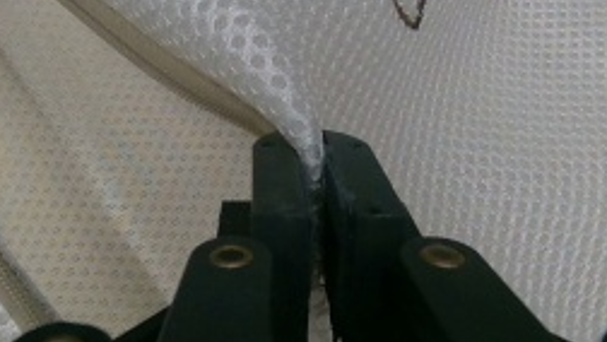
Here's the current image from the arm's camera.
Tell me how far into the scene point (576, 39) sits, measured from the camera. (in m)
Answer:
about 0.21 meters
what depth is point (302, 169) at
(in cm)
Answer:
about 10 centimeters
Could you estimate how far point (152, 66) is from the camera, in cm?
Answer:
about 15 centimeters
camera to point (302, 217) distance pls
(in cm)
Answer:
about 8 centimeters
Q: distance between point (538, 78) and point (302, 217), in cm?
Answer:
about 15 centimeters
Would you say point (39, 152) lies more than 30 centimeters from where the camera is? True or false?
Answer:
false
